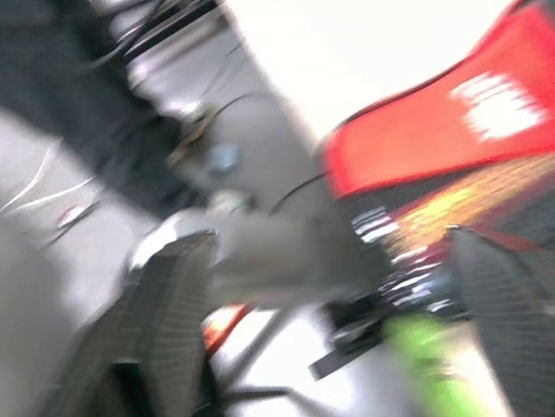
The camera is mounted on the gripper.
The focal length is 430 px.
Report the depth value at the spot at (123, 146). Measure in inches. 36.0 inches
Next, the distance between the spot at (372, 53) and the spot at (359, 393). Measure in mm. 761 millimetres
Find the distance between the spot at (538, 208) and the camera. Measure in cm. 17.7 centimetres
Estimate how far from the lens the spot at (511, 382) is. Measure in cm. 7.9 centimetres
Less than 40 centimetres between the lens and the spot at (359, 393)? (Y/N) N
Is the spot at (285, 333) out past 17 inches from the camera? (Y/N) Y
